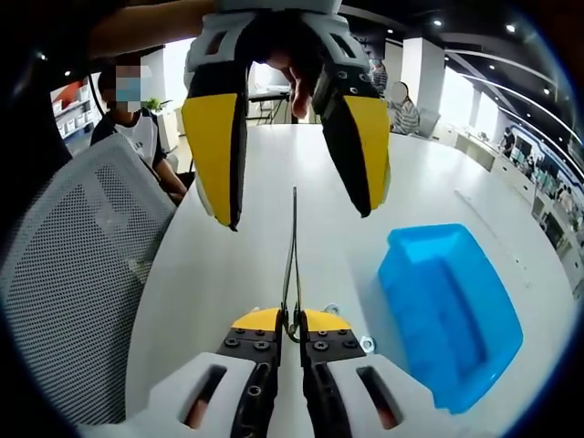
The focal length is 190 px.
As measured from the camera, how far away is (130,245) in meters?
0.176

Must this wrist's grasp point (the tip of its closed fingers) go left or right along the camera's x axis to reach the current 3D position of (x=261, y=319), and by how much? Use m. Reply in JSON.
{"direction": "left", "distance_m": 0.021}

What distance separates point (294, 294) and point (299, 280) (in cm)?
1.6

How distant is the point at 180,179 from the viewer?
2.475 feet

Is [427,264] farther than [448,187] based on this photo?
No

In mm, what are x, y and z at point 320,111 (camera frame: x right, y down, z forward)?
(14, -57, 86)

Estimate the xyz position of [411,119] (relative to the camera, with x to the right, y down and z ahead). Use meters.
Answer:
(1.230, -1.082, 1.532)

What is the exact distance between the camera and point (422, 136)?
1592 millimetres

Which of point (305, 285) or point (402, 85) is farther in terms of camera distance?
point (402, 85)

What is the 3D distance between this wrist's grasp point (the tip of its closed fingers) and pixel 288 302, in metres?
0.035

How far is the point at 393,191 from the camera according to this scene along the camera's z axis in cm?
30.8

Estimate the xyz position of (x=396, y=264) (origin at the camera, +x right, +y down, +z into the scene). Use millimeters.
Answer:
(87, 35, 144)

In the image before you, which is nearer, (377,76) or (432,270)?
(432,270)

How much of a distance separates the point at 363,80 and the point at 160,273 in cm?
23.9

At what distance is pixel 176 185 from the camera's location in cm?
71.6

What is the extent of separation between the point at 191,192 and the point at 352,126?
296mm

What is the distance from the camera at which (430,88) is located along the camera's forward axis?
8.001 ft

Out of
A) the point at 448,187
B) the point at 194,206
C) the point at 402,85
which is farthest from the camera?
the point at 402,85

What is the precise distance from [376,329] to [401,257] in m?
0.066

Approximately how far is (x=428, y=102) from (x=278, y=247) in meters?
4.518

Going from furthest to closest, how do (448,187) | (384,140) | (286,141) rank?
(286,141) > (448,187) > (384,140)

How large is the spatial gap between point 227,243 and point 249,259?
0.036 meters

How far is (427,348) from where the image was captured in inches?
3.54

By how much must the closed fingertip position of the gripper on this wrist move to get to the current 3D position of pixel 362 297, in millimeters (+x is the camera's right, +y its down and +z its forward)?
(60, 8, 36)

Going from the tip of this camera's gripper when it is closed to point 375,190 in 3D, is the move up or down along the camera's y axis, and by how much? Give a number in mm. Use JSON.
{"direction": "up", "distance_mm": 74}

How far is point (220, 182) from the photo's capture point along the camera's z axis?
58mm

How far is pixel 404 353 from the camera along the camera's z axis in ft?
0.378
